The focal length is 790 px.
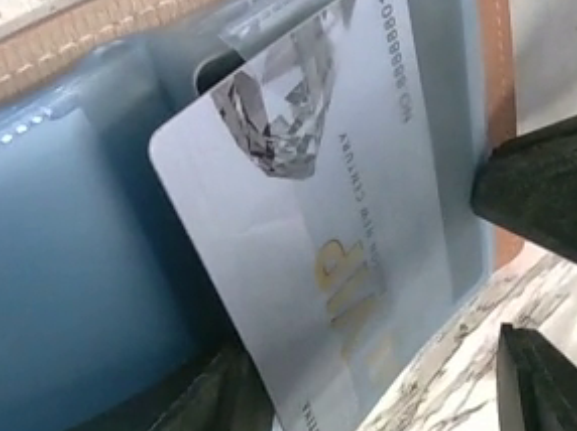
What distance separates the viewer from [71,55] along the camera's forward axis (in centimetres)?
11.6

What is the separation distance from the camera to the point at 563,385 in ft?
0.343

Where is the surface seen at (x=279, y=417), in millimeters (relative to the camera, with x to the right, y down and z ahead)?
(-1, 37, 145)

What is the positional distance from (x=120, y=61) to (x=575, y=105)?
5.29 inches

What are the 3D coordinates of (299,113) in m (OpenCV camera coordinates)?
(0.002, -0.016, 0.124)

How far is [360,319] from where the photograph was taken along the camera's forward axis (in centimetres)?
15.4

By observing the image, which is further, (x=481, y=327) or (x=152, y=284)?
(x=481, y=327)

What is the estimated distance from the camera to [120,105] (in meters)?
0.116

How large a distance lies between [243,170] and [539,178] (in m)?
0.068

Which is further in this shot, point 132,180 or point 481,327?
point 481,327

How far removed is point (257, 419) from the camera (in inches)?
5.56

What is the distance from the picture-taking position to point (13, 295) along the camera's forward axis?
114 mm

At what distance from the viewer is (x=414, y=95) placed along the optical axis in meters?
0.144

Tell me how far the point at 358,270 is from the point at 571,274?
121 mm

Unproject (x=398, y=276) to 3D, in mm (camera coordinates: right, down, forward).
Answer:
(22, 13, 159)

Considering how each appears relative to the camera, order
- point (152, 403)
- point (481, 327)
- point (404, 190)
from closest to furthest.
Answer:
point (152, 403), point (404, 190), point (481, 327)

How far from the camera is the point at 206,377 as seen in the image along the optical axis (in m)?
0.116

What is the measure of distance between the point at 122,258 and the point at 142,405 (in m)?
0.026

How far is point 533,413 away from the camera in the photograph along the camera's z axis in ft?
0.370

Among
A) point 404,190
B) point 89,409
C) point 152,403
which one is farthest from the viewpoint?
point 404,190

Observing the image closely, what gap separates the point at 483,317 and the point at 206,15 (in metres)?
0.128

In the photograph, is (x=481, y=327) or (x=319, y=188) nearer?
(x=319, y=188)

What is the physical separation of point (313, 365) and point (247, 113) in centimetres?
5.4
